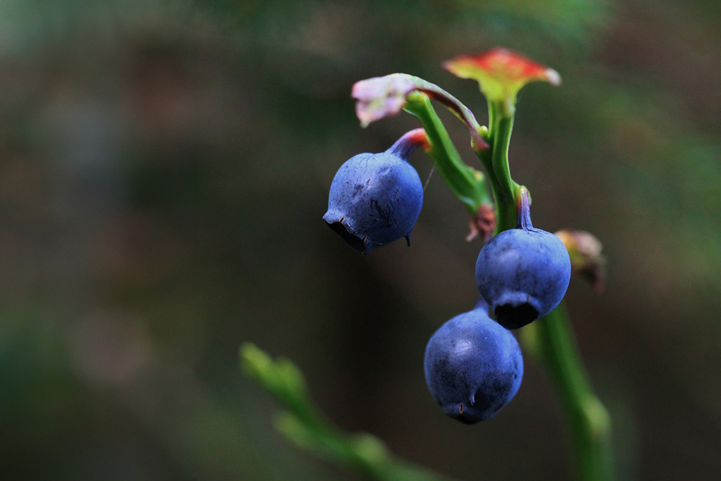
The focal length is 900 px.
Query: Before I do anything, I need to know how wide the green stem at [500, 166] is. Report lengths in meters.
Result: Approx. 0.002 m
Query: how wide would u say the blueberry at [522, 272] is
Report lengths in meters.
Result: Approx. 0.007 m
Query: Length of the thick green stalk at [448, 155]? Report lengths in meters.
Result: Approx. 0.012 m
